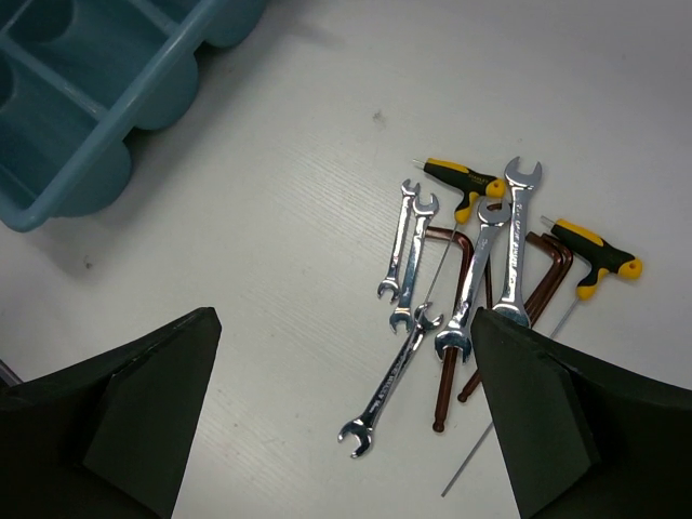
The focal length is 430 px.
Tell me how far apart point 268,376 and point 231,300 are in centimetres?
8.5

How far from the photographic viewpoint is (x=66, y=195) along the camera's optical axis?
0.391 meters

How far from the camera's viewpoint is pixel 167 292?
0.441 m

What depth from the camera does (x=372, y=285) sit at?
400 millimetres

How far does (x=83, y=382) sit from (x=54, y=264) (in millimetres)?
483

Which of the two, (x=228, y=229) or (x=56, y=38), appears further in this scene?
(x=56, y=38)

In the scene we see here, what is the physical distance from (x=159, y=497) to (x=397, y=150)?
0.378 meters

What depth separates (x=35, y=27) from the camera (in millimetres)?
529

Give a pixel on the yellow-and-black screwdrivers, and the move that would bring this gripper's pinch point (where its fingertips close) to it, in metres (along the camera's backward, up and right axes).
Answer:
(589, 254), offset (-0.209, 0.023, 0.210)

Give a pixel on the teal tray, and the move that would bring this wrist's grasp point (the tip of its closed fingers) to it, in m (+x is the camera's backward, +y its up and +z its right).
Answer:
[103, 162], offset (-0.275, 0.116, -0.240)

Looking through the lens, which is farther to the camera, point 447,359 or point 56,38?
point 56,38

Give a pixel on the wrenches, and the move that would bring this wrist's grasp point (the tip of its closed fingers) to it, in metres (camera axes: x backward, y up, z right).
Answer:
(515, 243), offset (-0.226, 0.033, 0.152)

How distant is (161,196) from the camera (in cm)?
47.1

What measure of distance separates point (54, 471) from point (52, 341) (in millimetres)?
473

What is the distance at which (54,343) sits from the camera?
1.485 feet

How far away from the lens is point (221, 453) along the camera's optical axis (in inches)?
15.31

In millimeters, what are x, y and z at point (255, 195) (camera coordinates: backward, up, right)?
(-448, 66, -91)

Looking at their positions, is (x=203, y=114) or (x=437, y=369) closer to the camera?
(x=437, y=369)

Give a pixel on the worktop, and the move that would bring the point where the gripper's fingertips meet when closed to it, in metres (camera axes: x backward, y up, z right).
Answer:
(270,216), offset (-0.289, 0.063, -0.073)

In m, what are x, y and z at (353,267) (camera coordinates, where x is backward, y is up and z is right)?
(-0.408, -0.009, 0.010)

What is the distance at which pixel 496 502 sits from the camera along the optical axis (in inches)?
13.25
